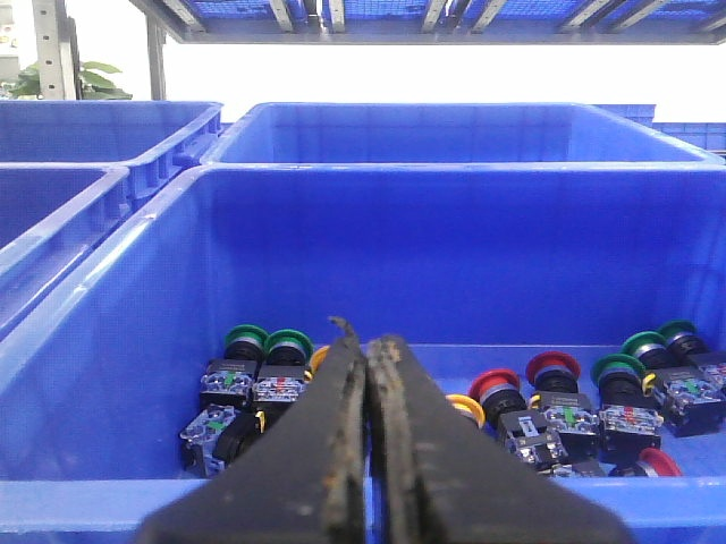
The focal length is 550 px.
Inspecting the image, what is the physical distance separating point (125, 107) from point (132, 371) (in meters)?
0.526

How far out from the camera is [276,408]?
0.376 meters

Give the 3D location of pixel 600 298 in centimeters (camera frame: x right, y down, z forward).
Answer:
(19.6, 4.3, 46.3)

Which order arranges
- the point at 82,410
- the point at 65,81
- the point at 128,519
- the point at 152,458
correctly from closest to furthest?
the point at 128,519
the point at 82,410
the point at 152,458
the point at 65,81

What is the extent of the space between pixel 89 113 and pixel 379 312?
19.58 inches

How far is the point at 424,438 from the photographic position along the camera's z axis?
7.4 centimetres

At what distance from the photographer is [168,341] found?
13.27 inches

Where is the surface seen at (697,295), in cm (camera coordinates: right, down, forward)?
(27.1, 4.0, 45.7)

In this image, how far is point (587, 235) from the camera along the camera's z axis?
1.446 ft

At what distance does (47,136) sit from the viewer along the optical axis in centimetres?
72.5

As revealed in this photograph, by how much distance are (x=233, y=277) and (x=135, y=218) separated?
13.2cm

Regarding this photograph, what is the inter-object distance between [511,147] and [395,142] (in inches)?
6.08

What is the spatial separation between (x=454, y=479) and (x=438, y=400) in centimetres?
2.4

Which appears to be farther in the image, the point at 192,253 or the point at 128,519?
the point at 192,253

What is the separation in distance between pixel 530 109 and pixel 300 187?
424mm

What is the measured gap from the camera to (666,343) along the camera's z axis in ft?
1.445

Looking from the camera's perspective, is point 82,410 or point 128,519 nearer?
point 128,519

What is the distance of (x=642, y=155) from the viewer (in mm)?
548

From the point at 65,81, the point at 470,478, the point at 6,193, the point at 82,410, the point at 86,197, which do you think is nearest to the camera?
the point at 470,478

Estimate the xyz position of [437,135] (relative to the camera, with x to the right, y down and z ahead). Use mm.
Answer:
(97, -147, 736)

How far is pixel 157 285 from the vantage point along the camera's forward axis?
32.1 centimetres

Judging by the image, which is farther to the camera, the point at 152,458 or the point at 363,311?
the point at 363,311

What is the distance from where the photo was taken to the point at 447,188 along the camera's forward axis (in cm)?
42.3
